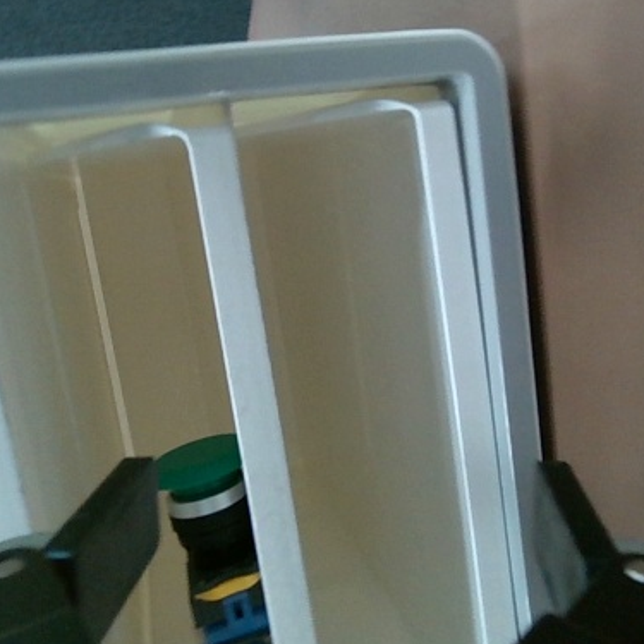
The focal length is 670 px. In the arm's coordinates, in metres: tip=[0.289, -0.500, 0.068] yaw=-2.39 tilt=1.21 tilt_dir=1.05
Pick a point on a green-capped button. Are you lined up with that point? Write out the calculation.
Green-capped button: at (200, 467)
Spot straight below the gripper: (591, 427)
Gap right in the image ≈ -0.053 m
Gap up in the image ≈ -0.020 m
Image right, in the arm's axes = (cos(yaw), sin(yaw)) = (cos(-2.39), sin(-2.39)) = (-0.731, -0.683)
Image up, in the arm's axes = (-sin(yaw), cos(yaw)) = (0.683, -0.731)
Move = gap right × image right + gap up × image up = -0.053 × (-0.731, -0.683) + (-0.020) × (0.683, -0.731) = (0.025, 0.051) m
Target = tip + move = (0.289, -0.500) + (0.025, 0.051) = (0.314, -0.449) m
Distance to move = √(0.025² + 0.051²) = 0.057 m
Lined up (within 0.02 m)? 0.057 ≥ 0.02, so no
